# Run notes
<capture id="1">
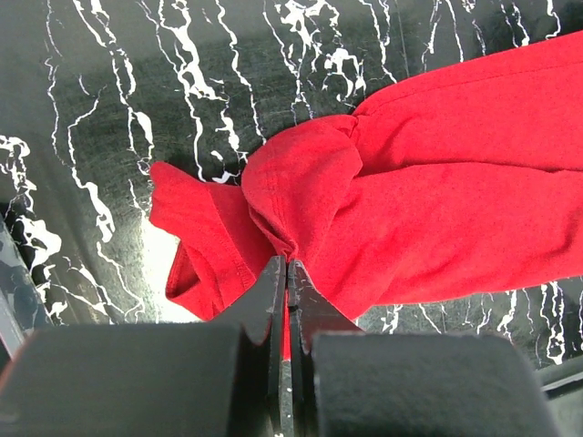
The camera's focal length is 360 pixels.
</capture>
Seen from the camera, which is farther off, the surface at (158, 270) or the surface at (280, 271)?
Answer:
the surface at (158, 270)
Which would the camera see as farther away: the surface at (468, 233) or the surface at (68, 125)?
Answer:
the surface at (468, 233)
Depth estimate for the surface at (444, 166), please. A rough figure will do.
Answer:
34 centimetres
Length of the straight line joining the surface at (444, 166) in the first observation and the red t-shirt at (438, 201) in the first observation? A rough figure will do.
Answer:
3 centimetres
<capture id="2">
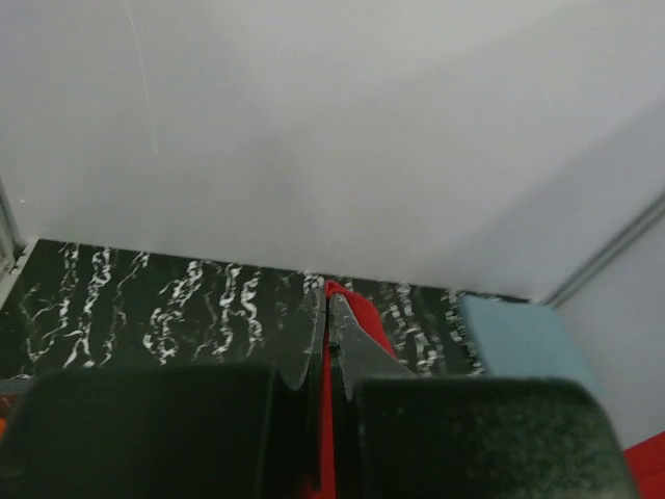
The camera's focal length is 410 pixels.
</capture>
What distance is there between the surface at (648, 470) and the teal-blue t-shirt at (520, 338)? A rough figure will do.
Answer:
95 centimetres
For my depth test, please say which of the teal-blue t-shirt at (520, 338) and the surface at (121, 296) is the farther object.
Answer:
the teal-blue t-shirt at (520, 338)
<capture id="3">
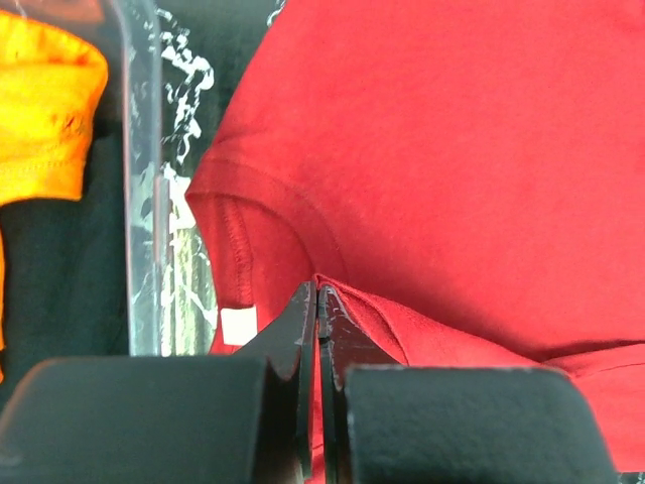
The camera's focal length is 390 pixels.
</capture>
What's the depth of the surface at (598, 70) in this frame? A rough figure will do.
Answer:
26 centimetres
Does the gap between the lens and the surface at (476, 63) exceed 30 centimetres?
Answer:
no
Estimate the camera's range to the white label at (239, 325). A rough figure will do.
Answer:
25 centimetres
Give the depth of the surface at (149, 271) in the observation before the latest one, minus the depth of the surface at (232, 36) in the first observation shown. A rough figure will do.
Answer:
44 centimetres
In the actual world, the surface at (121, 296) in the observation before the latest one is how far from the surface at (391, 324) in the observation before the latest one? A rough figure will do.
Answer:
51 centimetres
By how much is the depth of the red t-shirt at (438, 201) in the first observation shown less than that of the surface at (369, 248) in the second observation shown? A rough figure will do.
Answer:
50 centimetres
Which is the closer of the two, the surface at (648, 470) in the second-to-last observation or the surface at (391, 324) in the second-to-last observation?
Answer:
the surface at (648, 470) in the second-to-last observation
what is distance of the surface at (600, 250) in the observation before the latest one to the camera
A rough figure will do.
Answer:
93 centimetres
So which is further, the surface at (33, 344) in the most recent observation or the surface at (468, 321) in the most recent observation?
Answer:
the surface at (468, 321) in the most recent observation
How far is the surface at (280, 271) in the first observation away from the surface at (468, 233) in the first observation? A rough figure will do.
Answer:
29 centimetres
